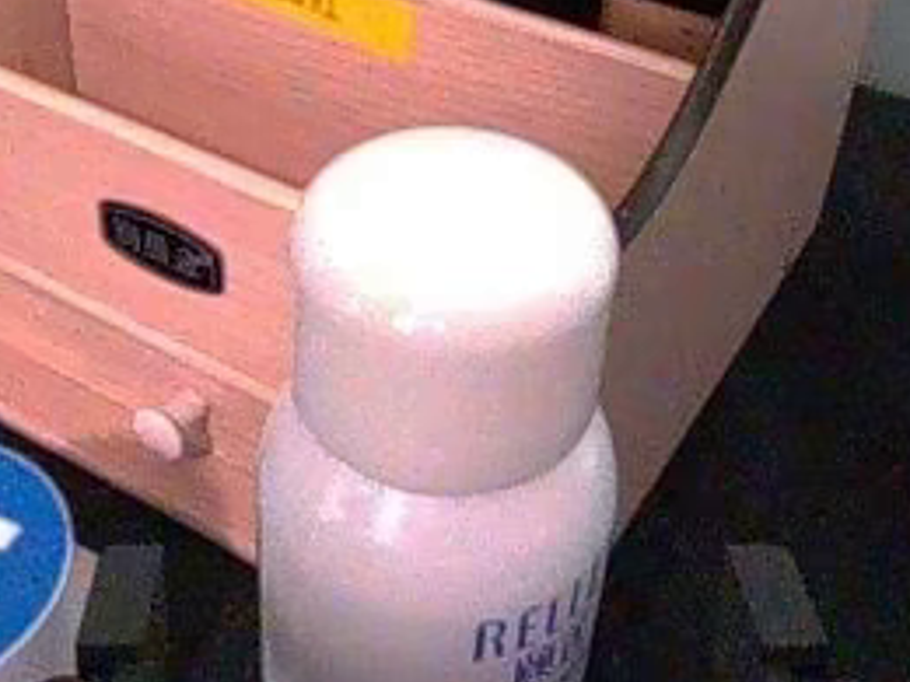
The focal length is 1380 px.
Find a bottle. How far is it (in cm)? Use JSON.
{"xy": [439, 452], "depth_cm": 14.3}
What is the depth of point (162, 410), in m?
0.287
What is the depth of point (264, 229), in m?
0.246
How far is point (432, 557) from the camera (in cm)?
14.9
